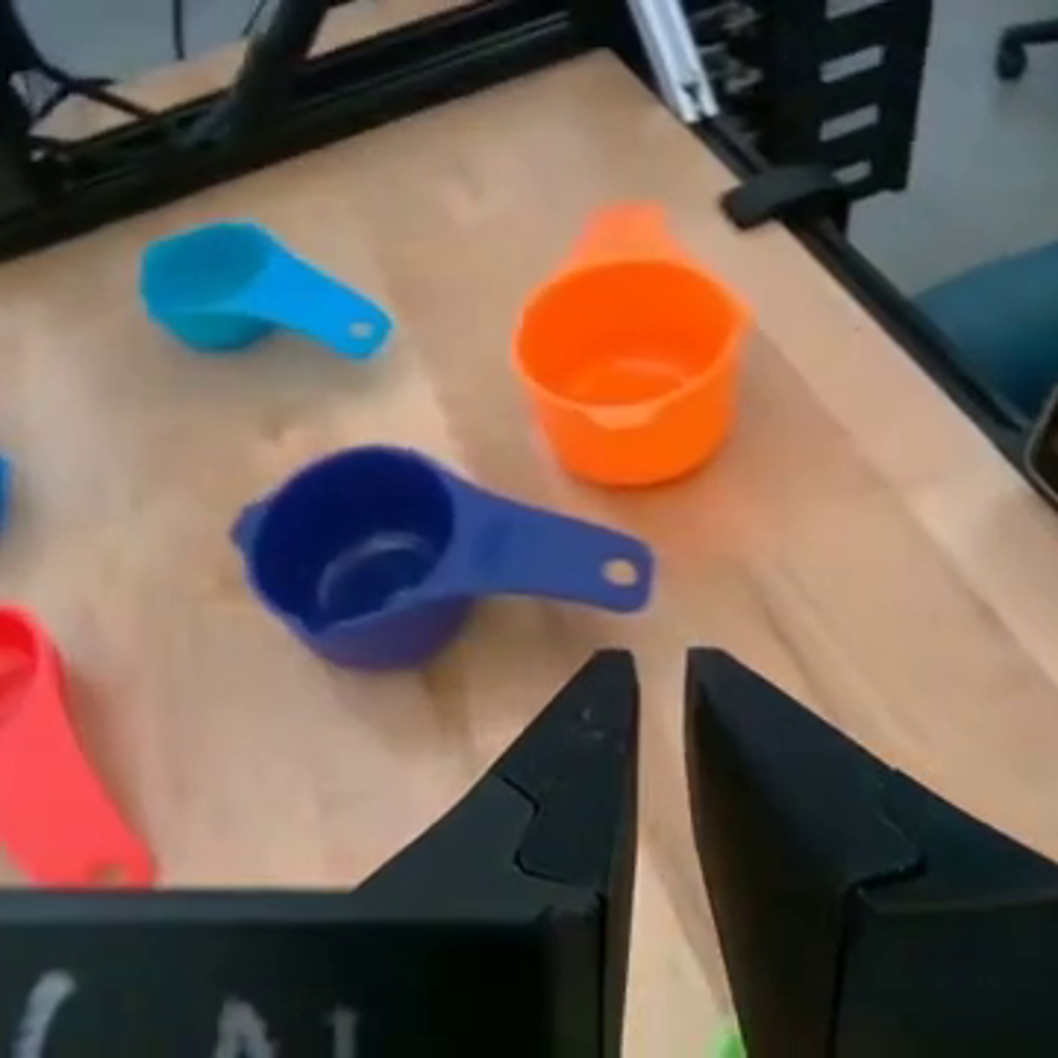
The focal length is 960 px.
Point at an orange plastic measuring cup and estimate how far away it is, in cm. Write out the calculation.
Pixel: (633, 327)
Opposite edges: (557, 274), (709, 454)
Size in pixels = sqrt((709 - 557)^2 + (454 - 274)^2) = 236 px
True size ≈ 9.5 cm
Depth = focal length * true size / size in pixels = 960 * 9.5 / 236 = 38.6 cm
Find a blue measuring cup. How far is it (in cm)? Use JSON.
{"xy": [227, 289], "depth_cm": 45.8}
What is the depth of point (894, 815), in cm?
6.7
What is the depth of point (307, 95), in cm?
58.6
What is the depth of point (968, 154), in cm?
172.0
